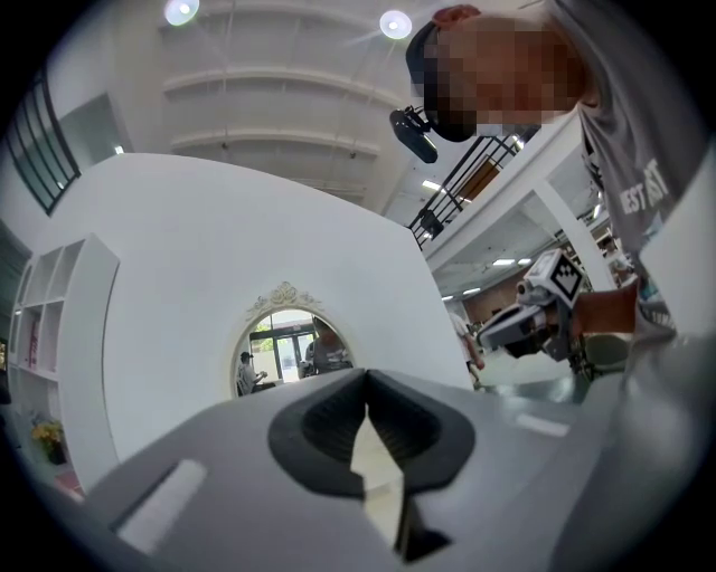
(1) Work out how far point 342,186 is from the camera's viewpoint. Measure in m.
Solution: Approximately 4.935 metres
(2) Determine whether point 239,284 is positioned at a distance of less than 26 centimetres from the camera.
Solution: No
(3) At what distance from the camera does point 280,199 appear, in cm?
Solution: Approximately 90.9 centimetres
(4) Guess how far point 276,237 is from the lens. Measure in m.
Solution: Approximately 0.788 metres
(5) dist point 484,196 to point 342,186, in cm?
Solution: Approximately 422.3 centimetres
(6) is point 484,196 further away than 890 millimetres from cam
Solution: Yes
